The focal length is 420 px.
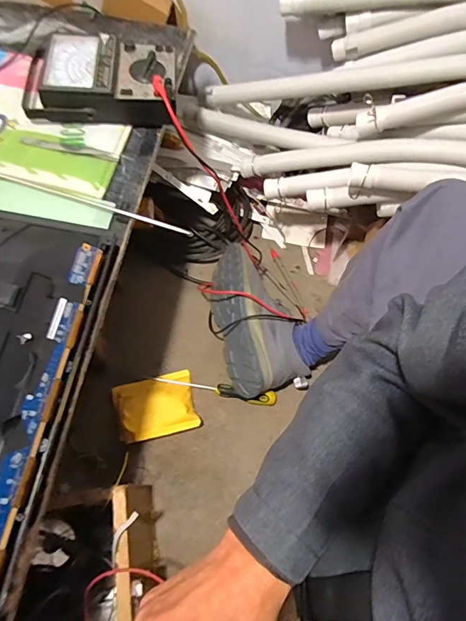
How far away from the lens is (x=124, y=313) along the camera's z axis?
741mm

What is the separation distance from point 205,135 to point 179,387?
0.455 meters

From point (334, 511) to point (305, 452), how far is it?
4.5 cm

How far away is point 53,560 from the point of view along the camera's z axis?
525 mm

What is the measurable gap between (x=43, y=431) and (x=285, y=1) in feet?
2.167

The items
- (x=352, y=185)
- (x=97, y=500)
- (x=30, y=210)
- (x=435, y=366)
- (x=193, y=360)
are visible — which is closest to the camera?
(x=435, y=366)

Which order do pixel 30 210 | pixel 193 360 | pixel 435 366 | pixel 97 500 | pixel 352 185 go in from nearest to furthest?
pixel 435 366 → pixel 30 210 → pixel 97 500 → pixel 352 185 → pixel 193 360

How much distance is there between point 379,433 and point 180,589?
0.582 ft

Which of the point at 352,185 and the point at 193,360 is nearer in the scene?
the point at 352,185

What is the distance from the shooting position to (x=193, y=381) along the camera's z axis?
28.32 inches

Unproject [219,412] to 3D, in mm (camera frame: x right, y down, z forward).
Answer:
(-22, 168, 695)

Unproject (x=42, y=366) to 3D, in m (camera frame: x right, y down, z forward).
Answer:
(-0.178, 0.052, 0.390)

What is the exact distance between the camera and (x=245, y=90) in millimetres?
717

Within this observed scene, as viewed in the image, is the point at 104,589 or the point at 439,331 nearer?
the point at 439,331

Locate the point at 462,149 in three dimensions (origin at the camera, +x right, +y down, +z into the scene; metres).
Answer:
(0.329, -0.231, 0.604)

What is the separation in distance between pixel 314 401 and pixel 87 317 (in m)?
0.238

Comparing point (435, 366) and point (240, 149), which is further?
point (240, 149)

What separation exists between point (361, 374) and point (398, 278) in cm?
21.9

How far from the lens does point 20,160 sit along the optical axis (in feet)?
1.653

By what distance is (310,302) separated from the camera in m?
0.789

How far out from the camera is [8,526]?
1.142ft

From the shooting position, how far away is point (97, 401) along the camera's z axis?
0.680m

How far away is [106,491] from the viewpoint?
55.1cm
